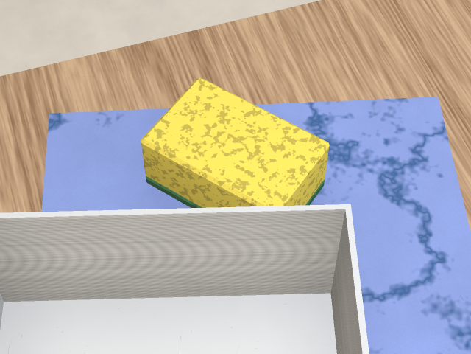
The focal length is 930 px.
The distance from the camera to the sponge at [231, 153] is 51.0 centimeters.
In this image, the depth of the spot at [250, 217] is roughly 44.0 centimeters.
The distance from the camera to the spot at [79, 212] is 43.5 centimeters.
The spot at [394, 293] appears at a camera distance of 50.6 centimeters.
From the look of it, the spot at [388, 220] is 53.4 centimeters from the camera.
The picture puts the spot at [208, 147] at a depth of 51.3 centimeters.
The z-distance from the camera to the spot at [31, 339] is 48.7 centimeters.
